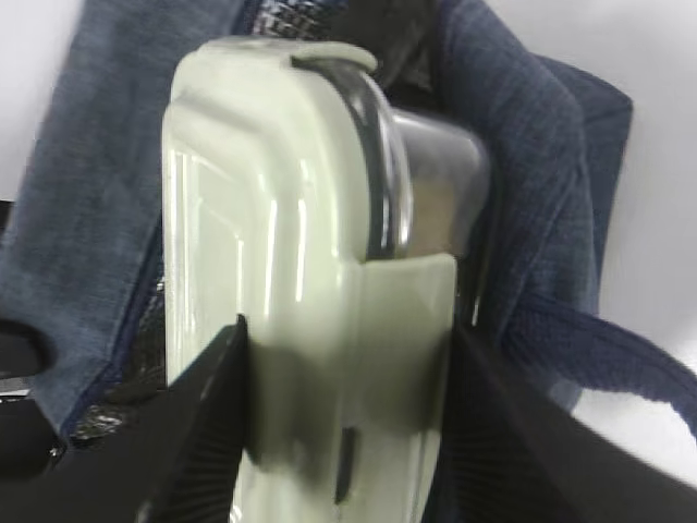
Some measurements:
Range to the box at (284, 218)? (in centimetres) Answer: 9.6 cm
Could you estimate how far the point at (1, 71) is from the camera? (in centimetres) Answer: 63.9 cm
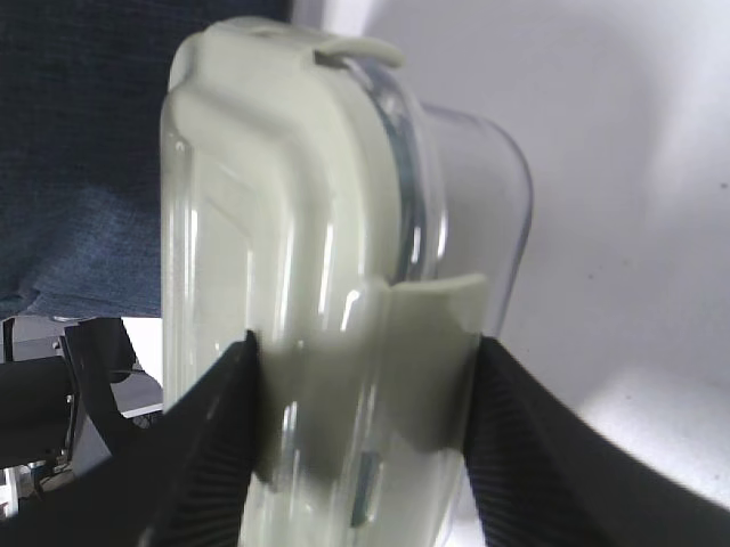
Range to the box at (331, 284)? (in centimetres) Answer: 9.5 cm
Could you estimate how far the point at (177, 530) is from the camera? (in centimetres) Answer: 6.4 cm
